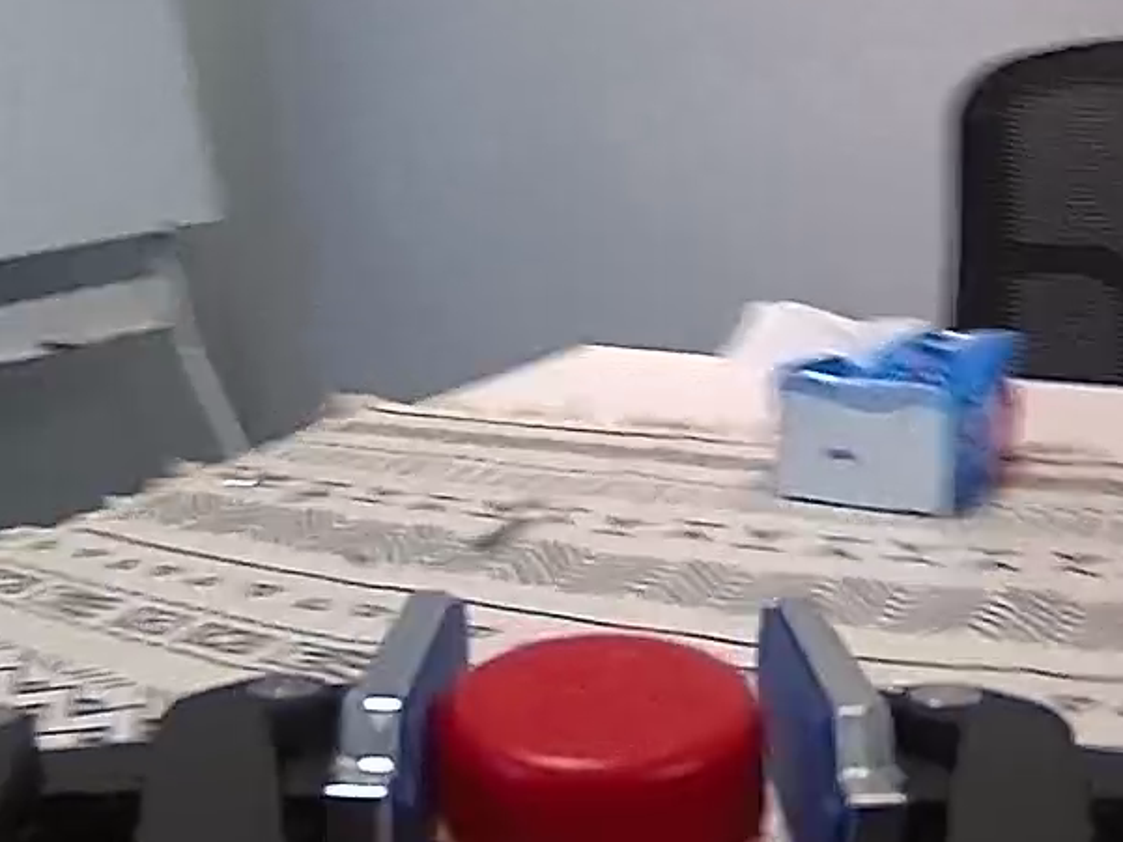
the blue tissue box located at x=899, y=430 span across (inches) = 3.6
less depth (the blue tissue box located at x=899, y=430 vs the red cap located at x=598, y=768) = red cap
line length the blue tissue box located at x=899, y=430 to the red cap located at x=598, y=768 (inches) = 25.0
